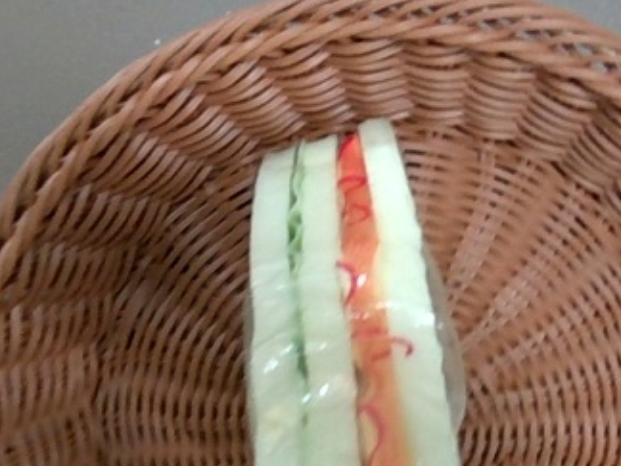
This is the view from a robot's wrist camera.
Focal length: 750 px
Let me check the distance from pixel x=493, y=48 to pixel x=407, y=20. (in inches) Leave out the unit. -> 1.0
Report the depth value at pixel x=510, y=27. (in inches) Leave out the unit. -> 8.4
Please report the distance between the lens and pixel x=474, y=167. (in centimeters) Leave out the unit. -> 26.0
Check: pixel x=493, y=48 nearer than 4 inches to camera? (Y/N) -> N
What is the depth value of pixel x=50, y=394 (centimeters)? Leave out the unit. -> 26.6
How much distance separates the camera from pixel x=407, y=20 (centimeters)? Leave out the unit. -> 21.7
